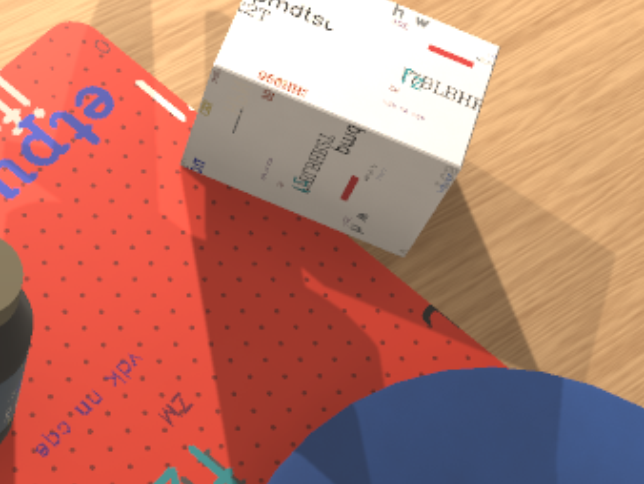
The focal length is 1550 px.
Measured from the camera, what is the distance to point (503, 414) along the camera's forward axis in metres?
0.63

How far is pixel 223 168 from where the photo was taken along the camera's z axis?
0.65 m

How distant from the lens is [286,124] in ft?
2.01

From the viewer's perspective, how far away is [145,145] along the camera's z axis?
66.1 cm

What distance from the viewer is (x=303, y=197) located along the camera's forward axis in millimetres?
652

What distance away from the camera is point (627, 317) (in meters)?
0.68

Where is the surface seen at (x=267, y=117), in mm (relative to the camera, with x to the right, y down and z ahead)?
(-21, -49, 613)

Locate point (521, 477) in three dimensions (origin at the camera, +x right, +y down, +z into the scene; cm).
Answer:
(7.9, 9.4, 62.5)

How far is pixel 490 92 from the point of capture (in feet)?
2.37

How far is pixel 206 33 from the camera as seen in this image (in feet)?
2.29

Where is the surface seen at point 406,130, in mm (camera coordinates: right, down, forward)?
(33, -43, 604)

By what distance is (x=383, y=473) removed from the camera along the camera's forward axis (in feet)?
1.99
